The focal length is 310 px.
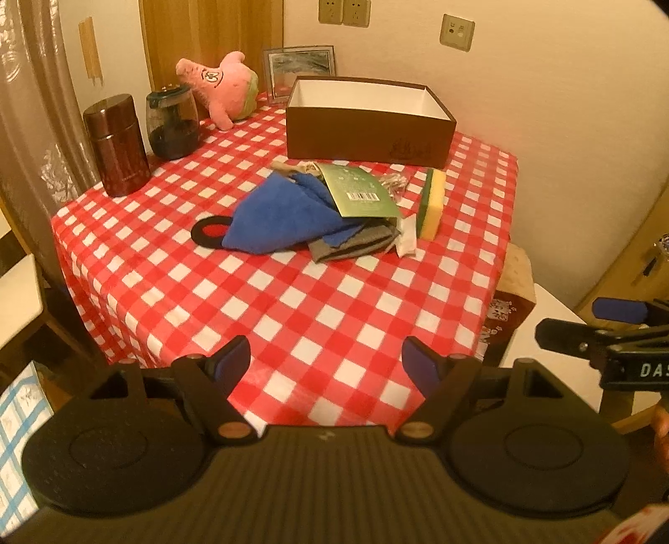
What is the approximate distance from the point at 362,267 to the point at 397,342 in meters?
0.124

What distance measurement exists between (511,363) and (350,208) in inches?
23.48

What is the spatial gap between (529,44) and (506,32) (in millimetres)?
66

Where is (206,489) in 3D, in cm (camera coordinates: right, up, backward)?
(-2.1, -3.9, -4.1)

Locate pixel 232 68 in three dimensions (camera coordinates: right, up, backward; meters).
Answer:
(-0.240, 0.505, -0.656)

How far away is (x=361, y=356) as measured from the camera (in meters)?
0.343

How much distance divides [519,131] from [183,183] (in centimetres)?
83.6

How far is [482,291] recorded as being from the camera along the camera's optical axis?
408 millimetres

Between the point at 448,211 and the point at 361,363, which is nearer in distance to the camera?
the point at 361,363

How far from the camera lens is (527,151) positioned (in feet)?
2.251

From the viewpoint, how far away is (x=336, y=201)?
0.442 metres

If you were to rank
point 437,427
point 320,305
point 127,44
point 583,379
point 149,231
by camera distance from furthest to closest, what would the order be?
point 583,379 → point 127,44 → point 149,231 → point 320,305 → point 437,427

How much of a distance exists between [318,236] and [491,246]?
0.291m

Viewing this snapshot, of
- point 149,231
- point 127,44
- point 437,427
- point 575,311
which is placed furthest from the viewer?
point 575,311

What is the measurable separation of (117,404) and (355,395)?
28.2 cm

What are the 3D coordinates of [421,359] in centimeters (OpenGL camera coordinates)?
(3.8, -3.8, -11.7)

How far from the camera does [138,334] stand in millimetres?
352

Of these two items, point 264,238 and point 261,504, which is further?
point 264,238

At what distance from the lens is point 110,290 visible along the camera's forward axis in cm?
37.9

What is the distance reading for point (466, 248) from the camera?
466 millimetres

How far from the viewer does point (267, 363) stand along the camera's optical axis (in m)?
0.331

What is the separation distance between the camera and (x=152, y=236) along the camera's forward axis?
1.504 ft

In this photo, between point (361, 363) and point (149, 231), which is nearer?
point (361, 363)
